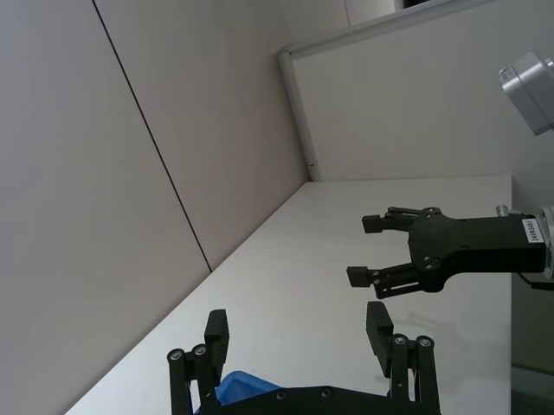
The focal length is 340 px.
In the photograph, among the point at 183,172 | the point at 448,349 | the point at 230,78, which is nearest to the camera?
the point at 448,349

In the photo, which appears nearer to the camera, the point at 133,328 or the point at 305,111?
the point at 133,328

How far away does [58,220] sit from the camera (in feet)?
1.47

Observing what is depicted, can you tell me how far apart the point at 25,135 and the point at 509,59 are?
2.589 ft

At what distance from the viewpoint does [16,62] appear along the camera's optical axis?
41.3 cm

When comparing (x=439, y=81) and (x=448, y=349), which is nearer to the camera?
(x=448, y=349)

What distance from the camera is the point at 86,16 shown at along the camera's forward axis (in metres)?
0.48

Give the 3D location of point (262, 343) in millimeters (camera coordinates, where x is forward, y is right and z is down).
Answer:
(479, -22, 198)

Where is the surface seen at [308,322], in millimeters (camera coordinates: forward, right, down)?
(495, 44, 174)

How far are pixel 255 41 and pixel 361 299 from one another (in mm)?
609

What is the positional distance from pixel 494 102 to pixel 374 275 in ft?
1.89

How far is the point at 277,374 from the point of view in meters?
0.43

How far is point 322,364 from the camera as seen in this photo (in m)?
0.42

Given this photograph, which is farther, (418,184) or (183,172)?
(418,184)

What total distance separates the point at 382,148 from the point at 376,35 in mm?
249

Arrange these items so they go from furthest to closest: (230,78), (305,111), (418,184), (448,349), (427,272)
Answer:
(305,111)
(418,184)
(230,78)
(448,349)
(427,272)

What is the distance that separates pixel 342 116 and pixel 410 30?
23.0 centimetres

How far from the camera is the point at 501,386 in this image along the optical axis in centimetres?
34.4

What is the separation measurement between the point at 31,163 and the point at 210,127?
0.32 meters

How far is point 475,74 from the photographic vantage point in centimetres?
66.1

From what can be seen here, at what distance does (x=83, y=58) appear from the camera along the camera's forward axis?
47.8 cm

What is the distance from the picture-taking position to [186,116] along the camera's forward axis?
0.63 meters

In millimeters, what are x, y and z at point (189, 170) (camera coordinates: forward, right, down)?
(634, -166, -59)
